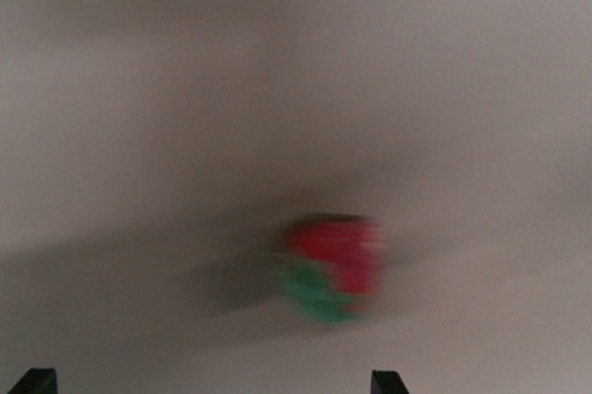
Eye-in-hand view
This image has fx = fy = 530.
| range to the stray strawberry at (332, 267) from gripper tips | 5.2 centimeters |
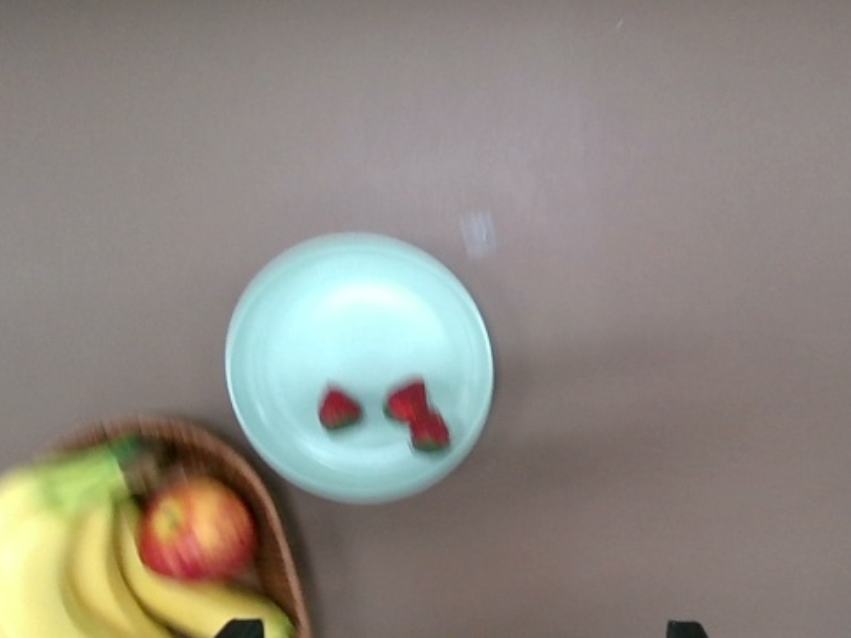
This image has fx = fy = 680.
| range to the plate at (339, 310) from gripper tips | 39.2 centimeters |
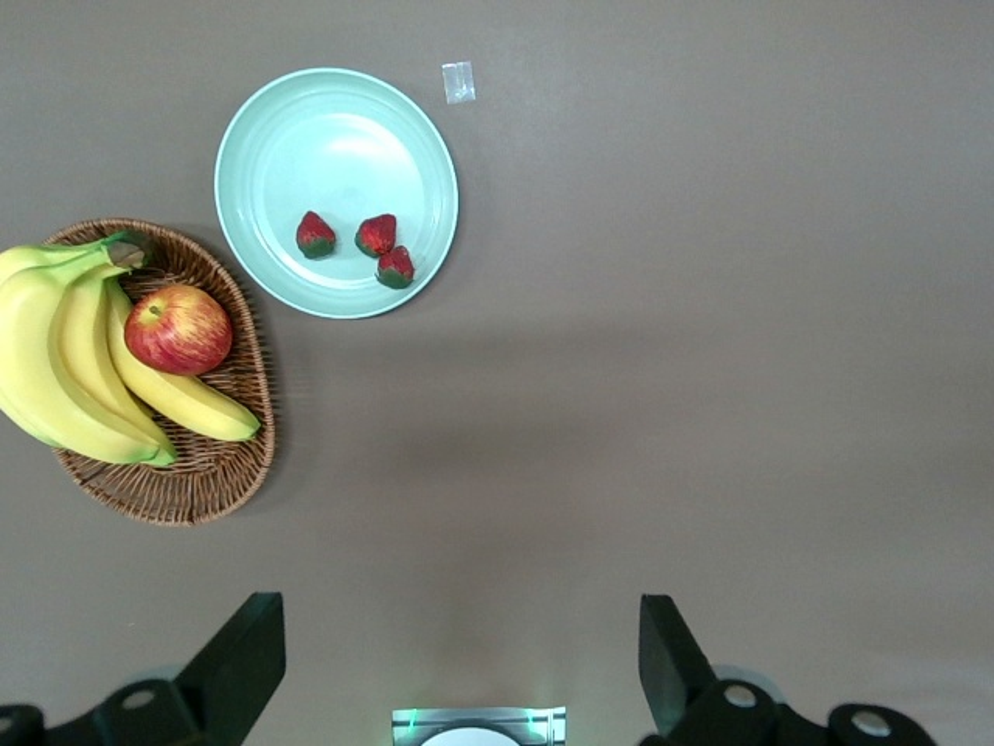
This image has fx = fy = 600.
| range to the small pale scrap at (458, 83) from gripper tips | 44.7 centimeters |
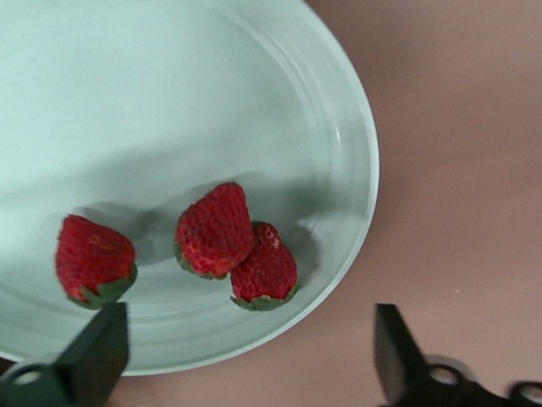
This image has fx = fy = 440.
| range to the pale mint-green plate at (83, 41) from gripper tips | 11.6 centimeters |
